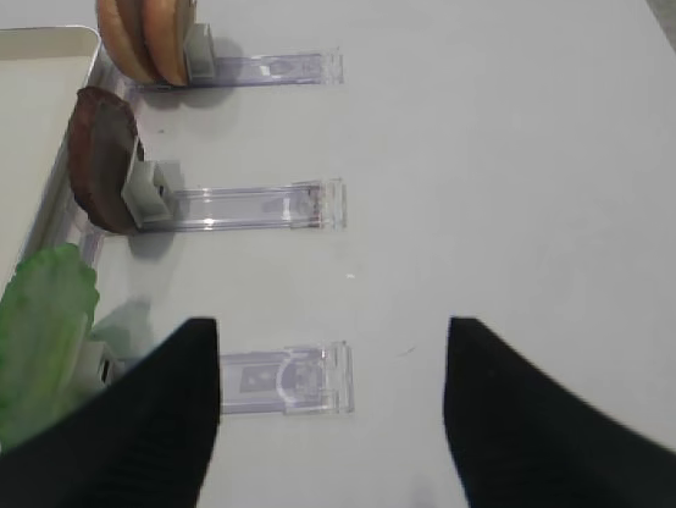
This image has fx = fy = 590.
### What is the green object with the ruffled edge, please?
A lettuce leaf, likely a toy

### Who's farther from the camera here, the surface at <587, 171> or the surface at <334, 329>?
the surface at <587, 171>

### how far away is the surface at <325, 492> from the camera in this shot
roughly 306mm

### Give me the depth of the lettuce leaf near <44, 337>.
roughly 279mm

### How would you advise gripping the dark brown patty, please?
Grip the white block attached to it

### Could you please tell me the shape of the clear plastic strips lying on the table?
Long, narrow rectangles

